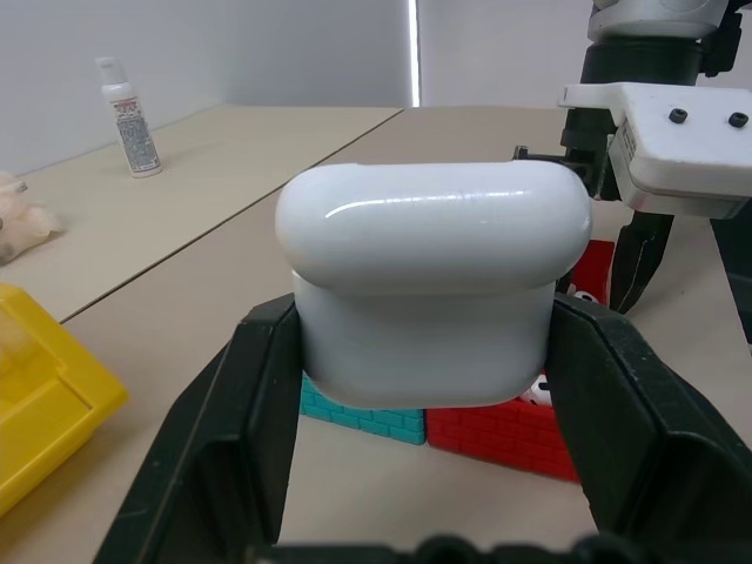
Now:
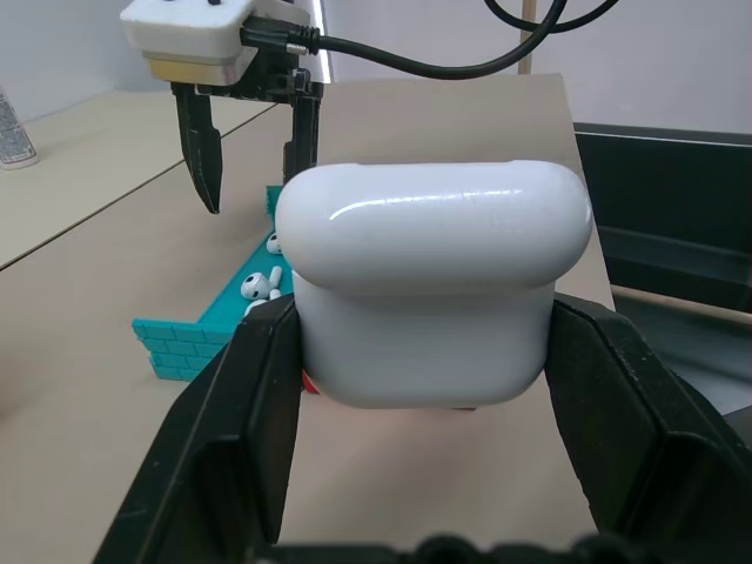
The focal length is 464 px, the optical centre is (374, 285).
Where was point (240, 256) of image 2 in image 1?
hidden
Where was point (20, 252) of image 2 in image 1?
[152, 261]
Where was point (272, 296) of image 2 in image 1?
hidden
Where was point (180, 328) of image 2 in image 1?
hidden
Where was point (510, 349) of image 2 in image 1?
moved
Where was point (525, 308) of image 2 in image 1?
on the gripper
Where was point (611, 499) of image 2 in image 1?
on the gripper
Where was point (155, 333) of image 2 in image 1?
hidden
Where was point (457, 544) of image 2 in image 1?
on the gripper
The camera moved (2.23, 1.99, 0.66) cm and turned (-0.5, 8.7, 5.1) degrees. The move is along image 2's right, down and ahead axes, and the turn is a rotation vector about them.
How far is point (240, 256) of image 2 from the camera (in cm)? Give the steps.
Same point in image 1: hidden, so can't triangulate
Depth by eye: about 28.5 cm
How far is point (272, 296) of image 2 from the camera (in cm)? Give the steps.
Same point in image 1: hidden, so can't triangulate
Depth by eye: about 23.8 cm
